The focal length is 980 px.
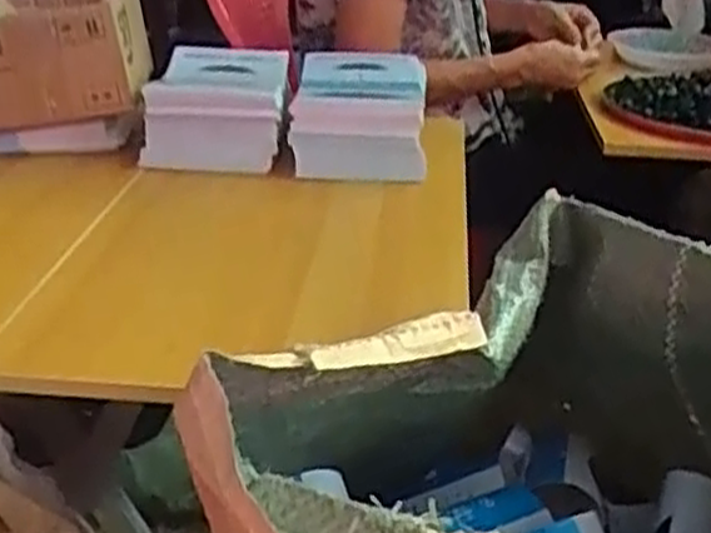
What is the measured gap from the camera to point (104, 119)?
93.7 centimetres

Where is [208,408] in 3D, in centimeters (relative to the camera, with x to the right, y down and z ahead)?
(-5.6, 5.5, 37.8)

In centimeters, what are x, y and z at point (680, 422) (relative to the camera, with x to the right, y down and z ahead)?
(19.3, 9.3, 57.2)

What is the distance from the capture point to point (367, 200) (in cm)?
93.7

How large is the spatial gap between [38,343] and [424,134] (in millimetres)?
426

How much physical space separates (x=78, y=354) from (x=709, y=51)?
1.275 meters

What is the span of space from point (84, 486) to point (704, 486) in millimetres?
552

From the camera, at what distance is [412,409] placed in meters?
0.537

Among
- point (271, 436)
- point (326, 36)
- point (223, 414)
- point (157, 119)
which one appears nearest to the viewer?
point (223, 414)

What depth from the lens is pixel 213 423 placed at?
375mm

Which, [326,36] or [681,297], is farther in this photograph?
[326,36]

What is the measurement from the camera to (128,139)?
38.82 inches

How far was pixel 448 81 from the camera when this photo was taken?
1.361 m

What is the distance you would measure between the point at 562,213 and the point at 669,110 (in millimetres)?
725

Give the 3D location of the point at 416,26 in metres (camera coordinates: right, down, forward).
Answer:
(0.090, -0.354, 1.440)

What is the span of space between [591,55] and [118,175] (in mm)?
792

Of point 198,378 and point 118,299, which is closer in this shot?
point 198,378

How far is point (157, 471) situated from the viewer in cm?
130.7

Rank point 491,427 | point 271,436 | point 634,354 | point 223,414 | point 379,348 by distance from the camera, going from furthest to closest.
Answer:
point 491,427 > point 634,354 > point 271,436 > point 379,348 > point 223,414

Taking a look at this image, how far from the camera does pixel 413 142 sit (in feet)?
3.087

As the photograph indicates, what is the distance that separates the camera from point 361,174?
0.971m

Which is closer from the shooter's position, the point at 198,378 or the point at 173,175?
the point at 198,378

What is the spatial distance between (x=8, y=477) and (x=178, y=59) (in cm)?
56.4
